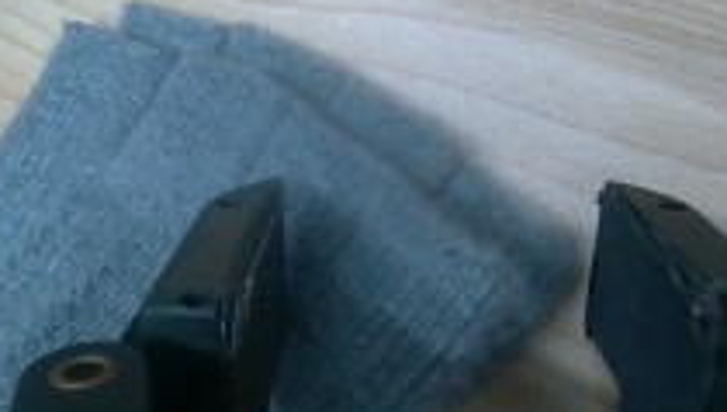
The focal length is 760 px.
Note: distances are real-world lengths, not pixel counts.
1. dist the point at (340, 302) to the point at (29, 102)? A rough figure will do.
7 centimeters
2. The point at (50, 74): how much farther than the point at (105, 323)? A rough figure will do.
3 centimeters
3. Tell me: the point at (29, 102) or the point at (143, 240), which is nearer the camera?
The point at (143, 240)
